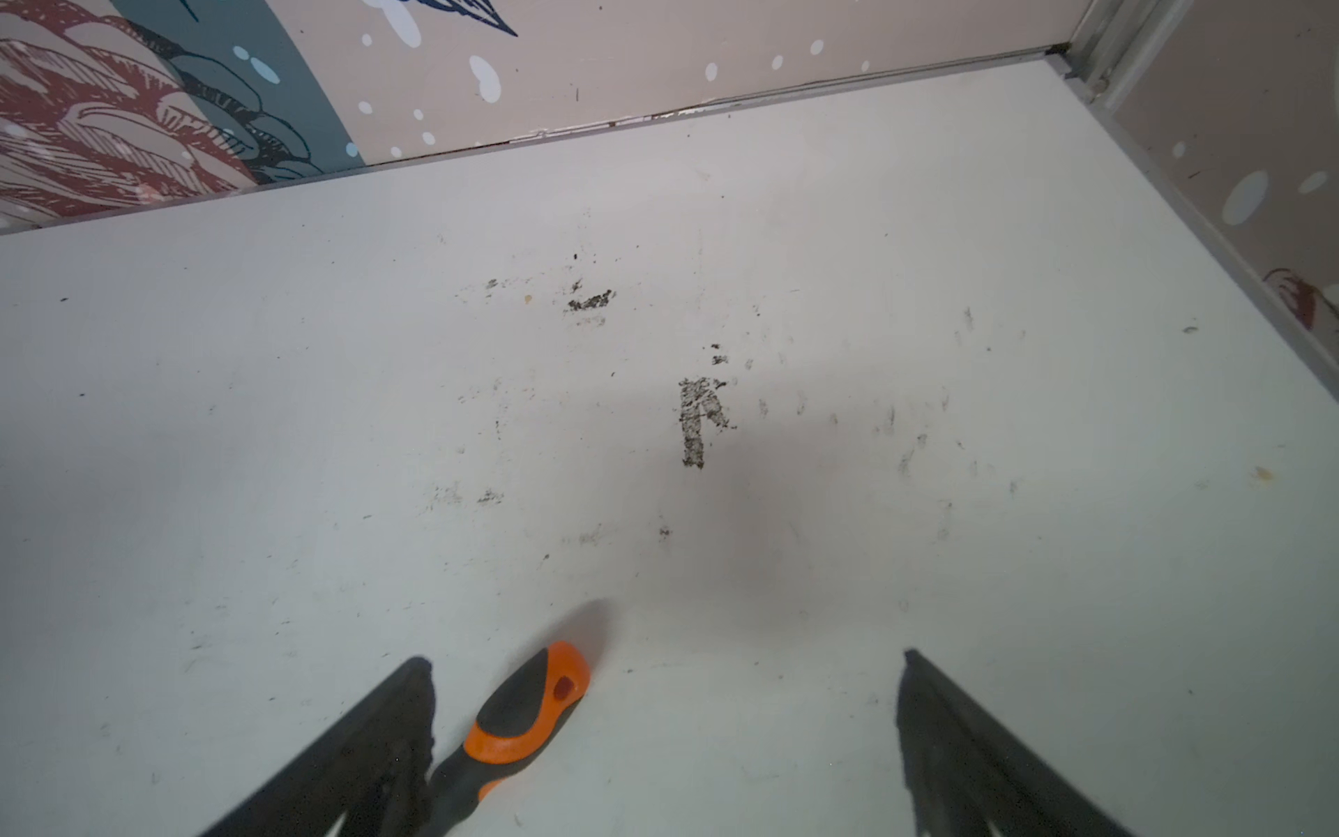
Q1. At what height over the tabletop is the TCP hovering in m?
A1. 0.100

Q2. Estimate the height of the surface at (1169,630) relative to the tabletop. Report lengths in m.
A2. 0.000

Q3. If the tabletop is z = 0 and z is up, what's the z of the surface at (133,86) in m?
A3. 0.049

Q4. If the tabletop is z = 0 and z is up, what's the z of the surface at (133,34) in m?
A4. 0.073

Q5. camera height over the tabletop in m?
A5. 0.207

